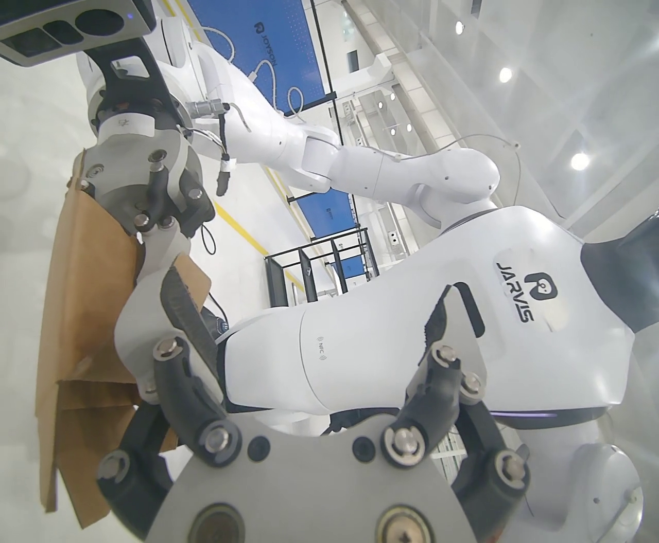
[request] The point at <438, 97>: how much farther than the point at <513, 28>?
[reply] 163 cm.
[request] Between the point at <267, 200> and the point at <472, 115>, which is further from where the shot was taken?
[reply] The point at <472, 115>.
[request] Determine the additional camera distance of the point at <367, 73> over the point at <217, 429>.
[reply] 486 cm.
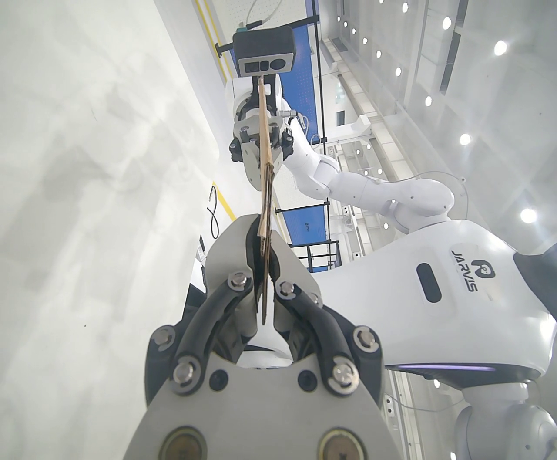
[request] The point at <433, 434>: how much farther than the point at <53, 178>?
[reply] 330 cm.
[request] Between the point at <287, 276> and the point at <476, 123>, which is further from where the shot was taken?
[reply] The point at <476, 123>.
[request] Determine the additional camera distance of the point at <333, 167> over the point at <370, 319>.
[reply] 15 cm.
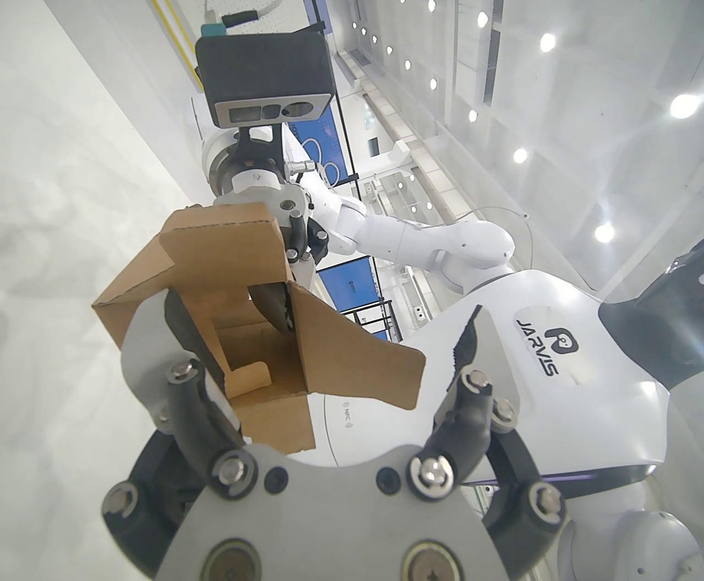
[request] The point at <534, 205>: how much farther than the point at <361, 418>?
[reply] 354 cm.
[request] Between the point at <480, 42> and the point at <89, 429>, which is further from where the shot was taken?
[reply] The point at <480, 42>.
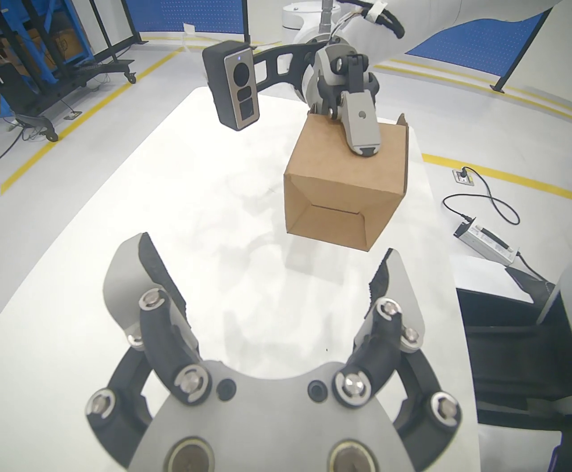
[request] The point at <244, 201>: how much farther than the point at <333, 23>?
[reply] 15 cm.
[request] Between the point at <116, 71> and the point at <389, 268>, which is further from where the shot was taken?
[reply] The point at <116, 71>.
